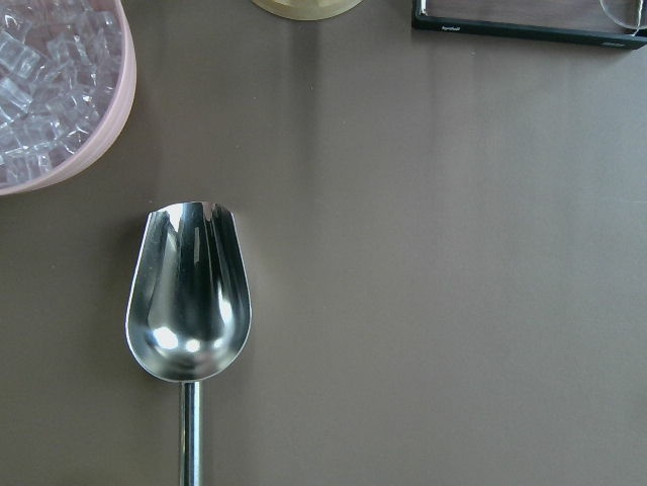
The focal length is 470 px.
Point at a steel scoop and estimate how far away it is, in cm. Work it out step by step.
Position in the image: (189, 305)
Edges: (126, 332), (240, 351)
Span in pixels = sqrt((240 - 126)^2 + (351 - 332)^2) = 116 px
Physical span ≈ 9.0 cm
Depth = focal length * physical span / span in pixels = 470 * 9.0 / 116 = 36.5 cm
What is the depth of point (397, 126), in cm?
41.6
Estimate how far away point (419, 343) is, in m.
0.412
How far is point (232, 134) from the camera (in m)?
0.410
